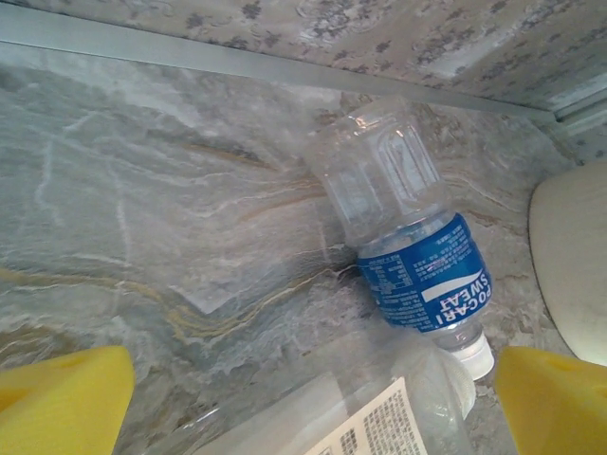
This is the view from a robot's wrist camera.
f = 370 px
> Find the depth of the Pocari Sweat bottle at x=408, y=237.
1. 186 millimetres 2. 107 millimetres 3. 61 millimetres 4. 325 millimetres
1
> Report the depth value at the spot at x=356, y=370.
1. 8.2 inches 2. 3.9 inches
1
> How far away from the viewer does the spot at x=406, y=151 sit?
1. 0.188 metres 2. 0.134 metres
1
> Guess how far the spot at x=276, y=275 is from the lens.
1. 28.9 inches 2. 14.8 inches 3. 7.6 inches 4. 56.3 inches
3
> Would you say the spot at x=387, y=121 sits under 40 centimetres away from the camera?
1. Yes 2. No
1
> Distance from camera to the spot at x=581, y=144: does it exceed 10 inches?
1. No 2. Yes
2
